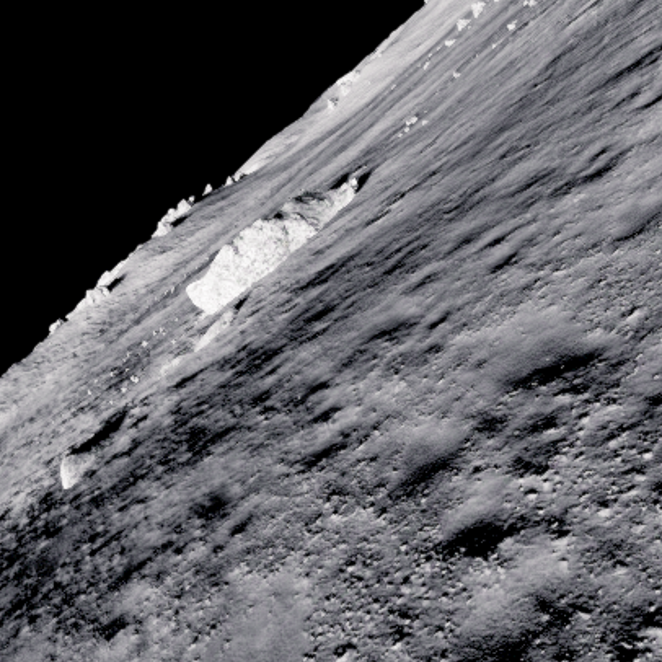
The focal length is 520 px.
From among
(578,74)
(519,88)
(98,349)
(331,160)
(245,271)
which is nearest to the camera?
(578,74)

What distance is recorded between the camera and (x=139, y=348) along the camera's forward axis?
36.5 meters

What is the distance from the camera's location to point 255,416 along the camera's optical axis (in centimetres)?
1044

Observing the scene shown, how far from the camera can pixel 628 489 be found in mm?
3690

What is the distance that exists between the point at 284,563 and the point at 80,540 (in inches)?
311

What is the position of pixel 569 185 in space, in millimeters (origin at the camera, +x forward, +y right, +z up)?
(8511, 4025, 2467)

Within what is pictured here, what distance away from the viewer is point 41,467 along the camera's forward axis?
84.5 ft

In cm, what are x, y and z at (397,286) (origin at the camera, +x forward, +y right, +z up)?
(1065, 138, 94)

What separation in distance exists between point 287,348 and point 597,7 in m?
16.3

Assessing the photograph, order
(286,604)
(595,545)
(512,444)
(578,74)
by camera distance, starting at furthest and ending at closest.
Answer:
1. (578,74)
2. (286,604)
3. (512,444)
4. (595,545)

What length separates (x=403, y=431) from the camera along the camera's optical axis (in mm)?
6351

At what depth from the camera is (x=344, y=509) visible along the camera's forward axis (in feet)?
19.6

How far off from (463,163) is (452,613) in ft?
42.9

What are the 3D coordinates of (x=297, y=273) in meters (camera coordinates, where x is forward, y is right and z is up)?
(19.71, -1.23, 2.22)

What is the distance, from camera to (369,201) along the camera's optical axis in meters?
21.3

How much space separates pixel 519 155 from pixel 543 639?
34.7 ft

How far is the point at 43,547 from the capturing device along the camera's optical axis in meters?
13.7

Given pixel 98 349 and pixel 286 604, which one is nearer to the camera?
pixel 286 604

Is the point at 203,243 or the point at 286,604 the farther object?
the point at 203,243

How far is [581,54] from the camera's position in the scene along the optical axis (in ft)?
46.6

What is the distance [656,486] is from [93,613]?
8284 millimetres

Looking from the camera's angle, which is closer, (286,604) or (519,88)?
(286,604)

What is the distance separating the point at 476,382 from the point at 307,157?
7311cm
